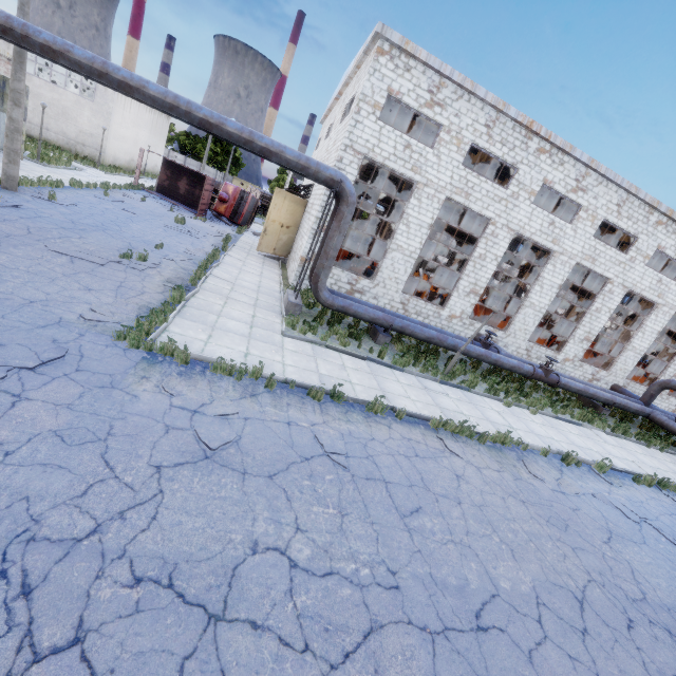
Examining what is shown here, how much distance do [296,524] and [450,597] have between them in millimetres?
2295

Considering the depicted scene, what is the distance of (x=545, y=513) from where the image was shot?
7.36 m

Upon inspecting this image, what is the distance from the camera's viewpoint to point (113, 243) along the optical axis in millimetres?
12609

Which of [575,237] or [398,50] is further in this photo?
[575,237]

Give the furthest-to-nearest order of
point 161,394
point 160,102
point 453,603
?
1. point 160,102
2. point 161,394
3. point 453,603

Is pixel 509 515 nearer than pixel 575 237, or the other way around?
pixel 509 515

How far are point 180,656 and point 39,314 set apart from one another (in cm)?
679

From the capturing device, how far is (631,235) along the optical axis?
62.8 ft

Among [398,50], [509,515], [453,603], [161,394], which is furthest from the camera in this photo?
[398,50]

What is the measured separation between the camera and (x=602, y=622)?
520 cm

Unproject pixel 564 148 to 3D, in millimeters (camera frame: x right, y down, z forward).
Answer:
(10924, -9142, 16297)

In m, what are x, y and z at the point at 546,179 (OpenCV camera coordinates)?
(10.50, -8.00, 17.02)

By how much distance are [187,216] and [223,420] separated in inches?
931

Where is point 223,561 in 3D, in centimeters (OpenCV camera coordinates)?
(-130, 254, 385)

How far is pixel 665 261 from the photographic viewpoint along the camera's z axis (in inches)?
1034

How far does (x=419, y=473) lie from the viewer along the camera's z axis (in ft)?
22.6

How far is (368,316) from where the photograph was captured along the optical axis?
44.1ft

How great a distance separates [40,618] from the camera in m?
2.85

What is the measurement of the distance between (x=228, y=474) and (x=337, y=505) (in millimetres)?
1732

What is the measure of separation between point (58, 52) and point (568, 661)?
16.4 meters

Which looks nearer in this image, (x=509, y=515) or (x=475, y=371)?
(x=509, y=515)

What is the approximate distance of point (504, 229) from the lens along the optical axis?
17688 mm

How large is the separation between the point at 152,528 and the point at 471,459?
6.99 meters
